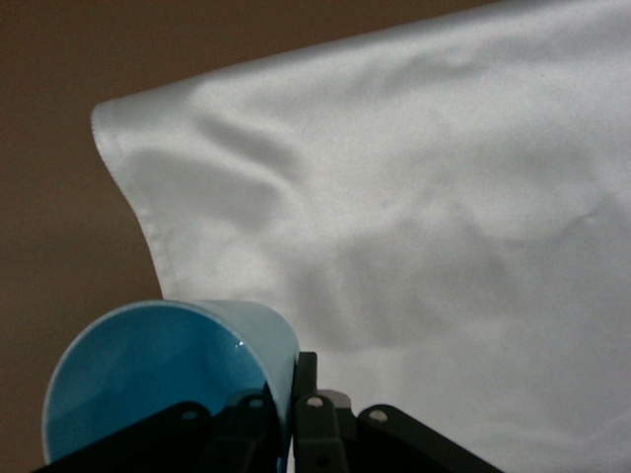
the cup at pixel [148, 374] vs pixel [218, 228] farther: Pixel [218, 228].
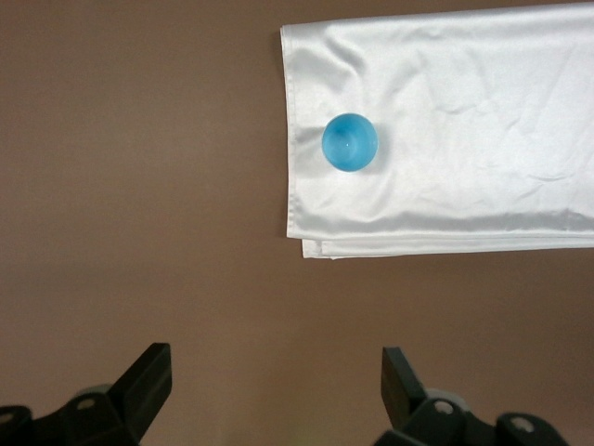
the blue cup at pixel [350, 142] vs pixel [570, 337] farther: Pixel [570, 337].
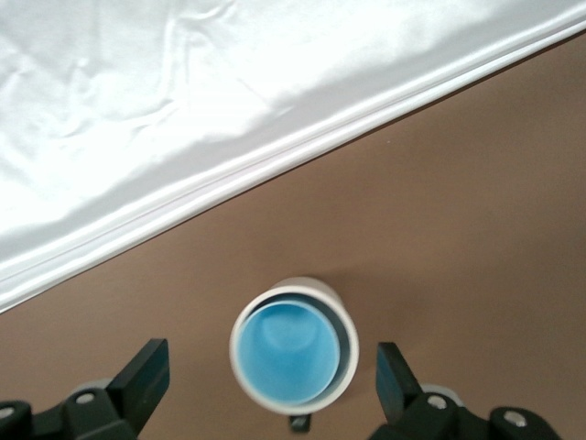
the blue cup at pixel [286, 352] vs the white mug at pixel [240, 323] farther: The blue cup.
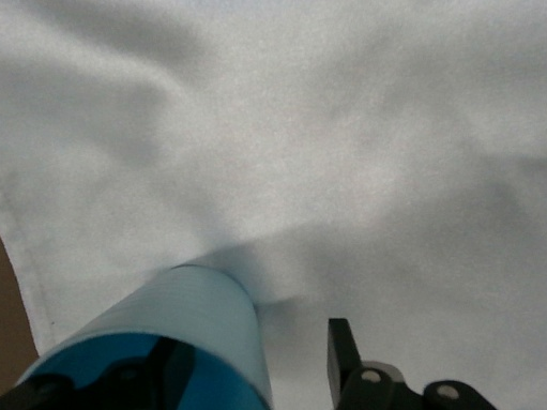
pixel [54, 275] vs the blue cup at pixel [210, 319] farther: Pixel [54, 275].
